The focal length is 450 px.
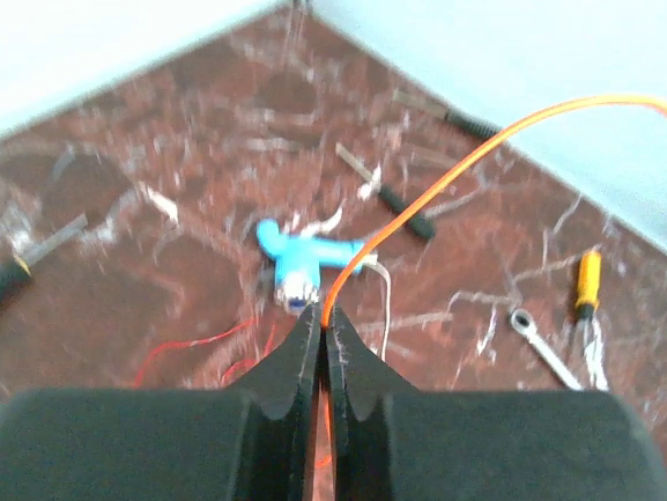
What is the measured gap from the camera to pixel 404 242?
448mm

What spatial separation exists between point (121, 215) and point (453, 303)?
1.014 feet

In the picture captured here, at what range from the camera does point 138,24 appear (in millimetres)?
491

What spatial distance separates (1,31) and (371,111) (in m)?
0.37

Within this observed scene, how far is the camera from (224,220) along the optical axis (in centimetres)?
41.3

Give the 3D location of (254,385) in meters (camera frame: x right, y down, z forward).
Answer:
(-0.014, 0.025, 0.081)

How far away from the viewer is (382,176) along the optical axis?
489mm

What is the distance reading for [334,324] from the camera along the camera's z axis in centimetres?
12.3

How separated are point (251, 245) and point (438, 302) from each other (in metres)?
0.18

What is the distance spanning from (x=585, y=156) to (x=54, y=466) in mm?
654

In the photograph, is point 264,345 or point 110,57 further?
point 110,57

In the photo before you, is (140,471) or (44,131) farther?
(44,131)

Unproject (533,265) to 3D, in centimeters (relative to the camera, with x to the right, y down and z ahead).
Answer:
(20.7, 1.6, 46.9)

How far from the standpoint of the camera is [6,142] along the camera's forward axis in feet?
1.32

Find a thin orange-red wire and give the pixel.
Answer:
[462, 164]

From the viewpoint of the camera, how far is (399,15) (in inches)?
23.95

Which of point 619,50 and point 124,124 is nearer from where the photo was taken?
point 124,124

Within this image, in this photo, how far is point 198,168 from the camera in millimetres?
438
